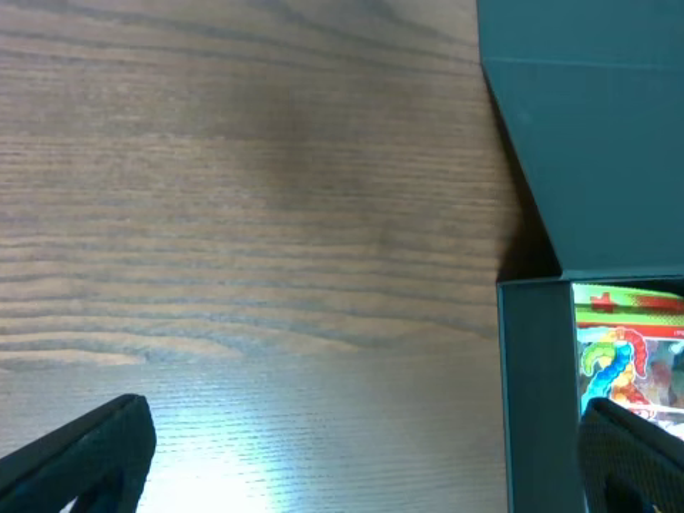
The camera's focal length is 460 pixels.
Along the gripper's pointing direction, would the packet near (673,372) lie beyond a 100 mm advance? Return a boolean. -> True
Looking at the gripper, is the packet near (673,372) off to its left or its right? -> Right.
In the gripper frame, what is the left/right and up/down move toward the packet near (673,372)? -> Right 205 mm; down 128 mm.
